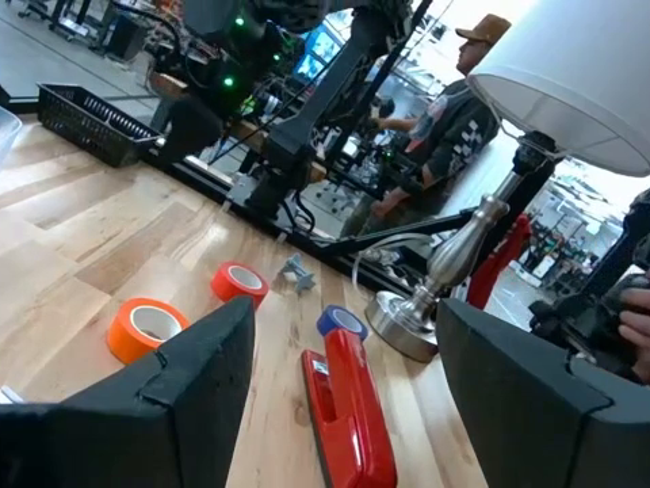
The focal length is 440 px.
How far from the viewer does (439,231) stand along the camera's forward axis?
0.778 meters

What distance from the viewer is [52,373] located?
28.6cm

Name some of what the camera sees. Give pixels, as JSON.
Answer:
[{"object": "rolls", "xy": [339, 321]}]

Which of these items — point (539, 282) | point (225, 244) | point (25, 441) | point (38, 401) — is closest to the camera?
point (25, 441)

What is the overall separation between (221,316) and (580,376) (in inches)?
2.55

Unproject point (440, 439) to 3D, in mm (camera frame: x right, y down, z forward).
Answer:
(131, 222, 500)

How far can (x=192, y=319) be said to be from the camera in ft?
1.402

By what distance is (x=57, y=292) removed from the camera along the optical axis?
0.352m

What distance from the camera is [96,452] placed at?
1.59 inches

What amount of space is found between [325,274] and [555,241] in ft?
13.633

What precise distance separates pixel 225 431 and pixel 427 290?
24.39 inches

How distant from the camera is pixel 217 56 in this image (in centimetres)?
48.7

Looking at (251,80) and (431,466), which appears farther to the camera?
(251,80)

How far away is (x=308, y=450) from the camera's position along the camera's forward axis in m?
0.363

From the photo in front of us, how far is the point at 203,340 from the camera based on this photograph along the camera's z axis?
7.7cm

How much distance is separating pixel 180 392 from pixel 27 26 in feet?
17.358

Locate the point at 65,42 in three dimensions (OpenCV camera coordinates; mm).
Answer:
(-2525, -1959, 4148)

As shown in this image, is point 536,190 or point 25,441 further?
point 536,190
